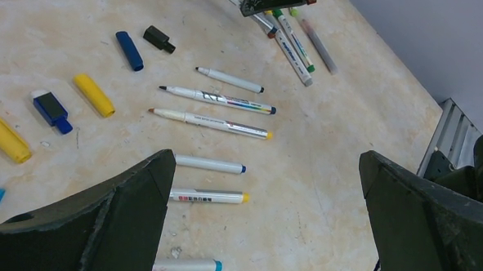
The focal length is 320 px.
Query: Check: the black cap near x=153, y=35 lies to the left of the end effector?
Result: yep
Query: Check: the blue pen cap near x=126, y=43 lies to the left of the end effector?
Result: yep
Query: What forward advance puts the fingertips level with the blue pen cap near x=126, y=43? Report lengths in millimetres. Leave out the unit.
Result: 173
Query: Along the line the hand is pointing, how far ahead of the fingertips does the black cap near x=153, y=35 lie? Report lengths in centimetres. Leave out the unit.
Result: 19.6
